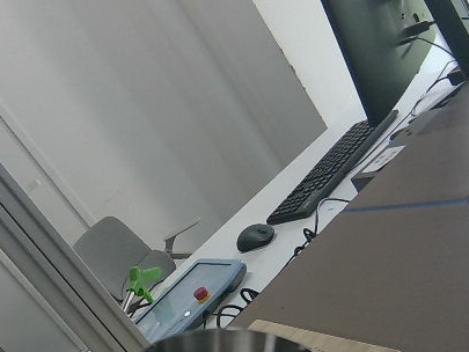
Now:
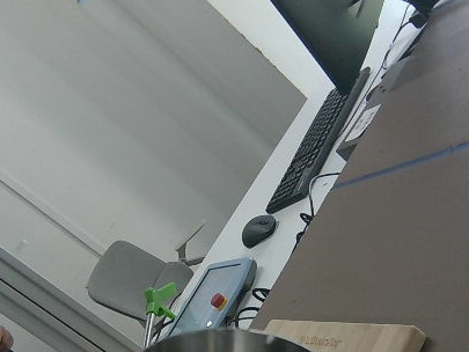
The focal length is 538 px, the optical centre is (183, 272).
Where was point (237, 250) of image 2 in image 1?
[229, 252]
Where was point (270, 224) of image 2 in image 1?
[268, 234]
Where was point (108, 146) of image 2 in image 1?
[123, 122]
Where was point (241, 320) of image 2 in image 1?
[223, 315]
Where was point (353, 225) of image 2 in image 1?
[356, 249]
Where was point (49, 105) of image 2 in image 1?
[75, 66]
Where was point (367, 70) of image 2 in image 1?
[395, 112]
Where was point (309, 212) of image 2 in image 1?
[313, 230]
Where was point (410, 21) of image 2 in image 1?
[447, 77]
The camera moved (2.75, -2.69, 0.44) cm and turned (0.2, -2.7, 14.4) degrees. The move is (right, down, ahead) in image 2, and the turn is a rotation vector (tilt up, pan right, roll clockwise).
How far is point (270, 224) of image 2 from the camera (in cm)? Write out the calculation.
Same point in image 1: (268, 234)
Lens distortion: small
Without the rotation = (268, 234) rotated by (-0.2, 2.7, -14.4) degrees = (282, 212)
Disparity in x = 282 - 270 = 12 px
Pixels from centre = 282 - 183 = 99 px
Depth = (focal length · move right - pixels from centre · move ahead) / disparity = (538 · 2.75 - 99 · 0.44) / 12 = (1479.5 - 43.56) / 12 = 1435.94 / 12 = 119.7 cm
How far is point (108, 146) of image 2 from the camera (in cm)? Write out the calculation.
Same point in image 1: (123, 122)
Lens distortion: small
Without the rotation = (123, 122) rotated by (-0.2, 2.7, -14.4) degrees = (113, 141)
Disparity in x = 113 - 108 = 5 px, too small to triangulate
Depth by eye ≈ 264.2 cm
